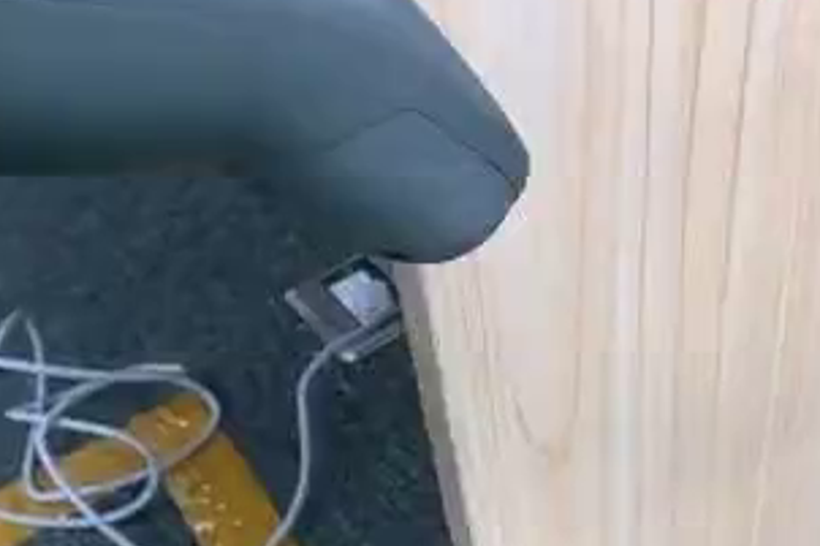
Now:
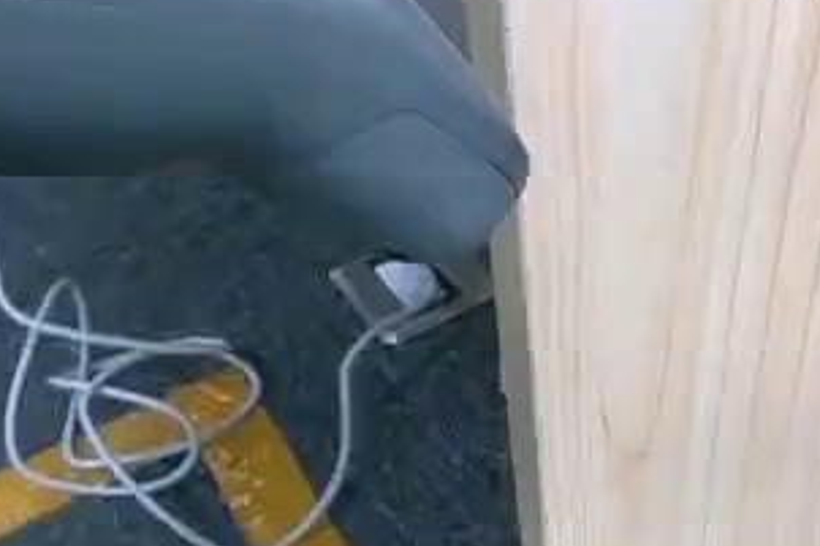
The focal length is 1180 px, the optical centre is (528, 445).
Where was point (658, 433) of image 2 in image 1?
[579, 429]
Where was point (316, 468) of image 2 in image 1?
[278, 490]
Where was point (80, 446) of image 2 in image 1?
[39, 479]
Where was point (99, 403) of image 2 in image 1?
[57, 434]
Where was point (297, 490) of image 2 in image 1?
[260, 512]
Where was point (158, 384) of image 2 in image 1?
[116, 413]
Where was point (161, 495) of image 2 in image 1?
[123, 525]
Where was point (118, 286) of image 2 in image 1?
[71, 317]
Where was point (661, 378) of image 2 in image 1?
[575, 374]
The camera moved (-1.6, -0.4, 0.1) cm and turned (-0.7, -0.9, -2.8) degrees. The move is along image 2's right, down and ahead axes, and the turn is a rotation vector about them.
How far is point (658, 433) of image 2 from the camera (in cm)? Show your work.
Same point in image 1: (579, 429)
Lens distortion: small
Without the rotation = (579, 429) rotated by (0.7, 0.9, 2.8) degrees = (599, 418)
Shift in x = 599 - 658 = -59 px
Pixels from centre = 599 - 528 = 71 px
Depth = (focal length · move right - pixels from centre · move ahead) / shift = (1180 · (-1.6) - 71 · 0.1) / (-59) = (-1888 - 7.1) / (-59) = -1895.1 / (-59) = 32.1 cm
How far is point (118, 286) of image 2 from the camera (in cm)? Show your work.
Same point in image 1: (71, 317)
Lens distortion: small
Without the rotation = (71, 317) rotated by (0.7, 0.9, 2.8) degrees = (99, 282)
Shift in x = 99 - 118 = -19 px
Pixels from centre = 99 - 528 = -429 px
Depth = (focal length · move right - pixels from centre · move ahead) / shift = (1180 · (-1.6) - (-429) · 0.1) / (-19) = (-1888 - (-42.9)) / (-19) = -1845.1 / (-19) = 97.1 cm
